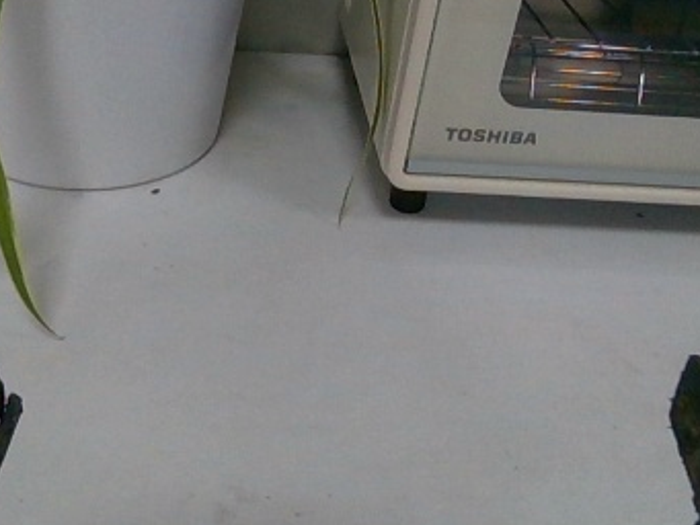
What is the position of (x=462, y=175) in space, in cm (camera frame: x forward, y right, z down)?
(36.6, 4.8, -3.8)

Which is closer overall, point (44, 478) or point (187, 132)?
point (44, 478)

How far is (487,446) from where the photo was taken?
11.43 inches

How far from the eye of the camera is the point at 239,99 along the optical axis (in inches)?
19.24

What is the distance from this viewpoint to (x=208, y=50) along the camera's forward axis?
1.245 ft

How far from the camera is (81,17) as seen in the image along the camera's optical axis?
12.67 inches

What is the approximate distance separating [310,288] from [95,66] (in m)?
0.134

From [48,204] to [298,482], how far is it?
0.641 ft

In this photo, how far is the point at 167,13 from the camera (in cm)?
34.2

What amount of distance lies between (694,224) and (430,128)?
0.528 ft

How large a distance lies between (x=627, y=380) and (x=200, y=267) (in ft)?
0.581

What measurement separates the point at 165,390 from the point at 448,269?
144 mm

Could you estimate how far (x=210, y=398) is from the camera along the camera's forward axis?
290 millimetres

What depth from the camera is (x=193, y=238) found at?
37.1 cm

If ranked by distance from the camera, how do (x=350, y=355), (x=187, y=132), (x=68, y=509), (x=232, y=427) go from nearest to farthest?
(x=68, y=509) → (x=232, y=427) → (x=350, y=355) → (x=187, y=132)

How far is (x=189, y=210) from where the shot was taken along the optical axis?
38.9 cm

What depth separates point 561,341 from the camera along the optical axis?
341 mm

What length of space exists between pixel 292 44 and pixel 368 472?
0.346 meters

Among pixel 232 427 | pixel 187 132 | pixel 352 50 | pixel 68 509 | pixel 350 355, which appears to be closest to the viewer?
pixel 68 509

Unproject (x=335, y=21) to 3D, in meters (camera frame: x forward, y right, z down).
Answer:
(0.536, -0.010, -0.159)

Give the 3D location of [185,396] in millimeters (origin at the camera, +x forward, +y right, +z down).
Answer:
(290, -59, 48)

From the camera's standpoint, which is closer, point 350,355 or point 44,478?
point 44,478

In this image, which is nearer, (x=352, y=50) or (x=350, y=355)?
(x=350, y=355)
